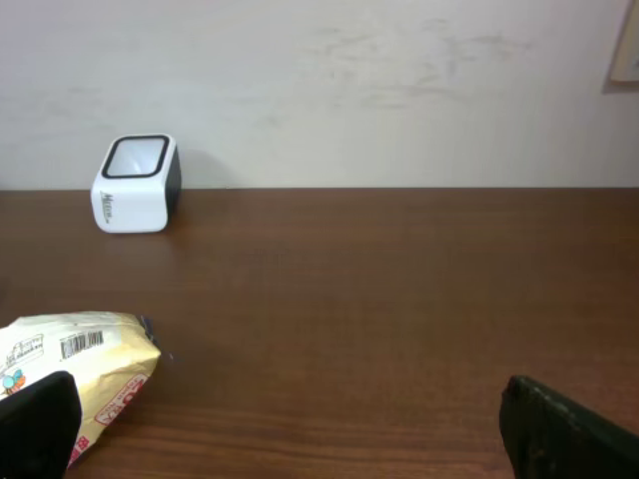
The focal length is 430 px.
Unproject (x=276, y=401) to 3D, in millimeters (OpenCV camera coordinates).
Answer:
(-31, 113, 301)

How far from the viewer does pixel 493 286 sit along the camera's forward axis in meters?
0.416

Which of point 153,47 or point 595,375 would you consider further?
point 153,47

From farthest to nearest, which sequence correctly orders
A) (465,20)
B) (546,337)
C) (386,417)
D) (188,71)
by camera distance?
(188,71), (465,20), (546,337), (386,417)

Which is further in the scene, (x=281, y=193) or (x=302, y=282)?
(x=281, y=193)

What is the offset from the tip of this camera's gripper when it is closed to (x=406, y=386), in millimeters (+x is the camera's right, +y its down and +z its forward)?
(69, 70, 218)

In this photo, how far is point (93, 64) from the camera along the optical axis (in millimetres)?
548

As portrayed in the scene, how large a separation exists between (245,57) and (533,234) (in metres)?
0.401

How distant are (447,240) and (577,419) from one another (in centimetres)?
42.9

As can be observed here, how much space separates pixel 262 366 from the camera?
1.075 feet

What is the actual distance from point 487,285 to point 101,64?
0.539 meters

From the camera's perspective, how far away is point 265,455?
0.264 metres

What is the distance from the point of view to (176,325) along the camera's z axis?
369mm

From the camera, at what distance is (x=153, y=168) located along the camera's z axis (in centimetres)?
51.2

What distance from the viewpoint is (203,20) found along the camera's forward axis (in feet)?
1.698

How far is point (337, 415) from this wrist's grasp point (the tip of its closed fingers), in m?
0.213

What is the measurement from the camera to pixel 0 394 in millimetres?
240

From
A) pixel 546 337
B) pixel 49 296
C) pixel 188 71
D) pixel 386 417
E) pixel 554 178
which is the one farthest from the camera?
pixel 554 178

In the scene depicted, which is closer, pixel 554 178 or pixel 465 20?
pixel 465 20

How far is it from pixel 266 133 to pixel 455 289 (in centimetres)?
32.5

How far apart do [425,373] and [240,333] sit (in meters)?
0.150

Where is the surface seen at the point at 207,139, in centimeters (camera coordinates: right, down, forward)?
(-15.7, -14.1, 59.3)

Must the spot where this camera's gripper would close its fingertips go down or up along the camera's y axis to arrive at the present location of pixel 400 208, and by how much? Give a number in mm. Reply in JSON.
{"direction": "up", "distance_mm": 75}

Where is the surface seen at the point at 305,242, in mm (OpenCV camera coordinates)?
(-16, 4, 489)

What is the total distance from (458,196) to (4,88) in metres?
0.642

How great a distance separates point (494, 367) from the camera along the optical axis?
32.8 centimetres

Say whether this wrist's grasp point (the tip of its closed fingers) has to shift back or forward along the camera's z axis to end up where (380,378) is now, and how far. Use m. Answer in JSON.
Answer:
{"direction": "forward", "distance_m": 0.224}
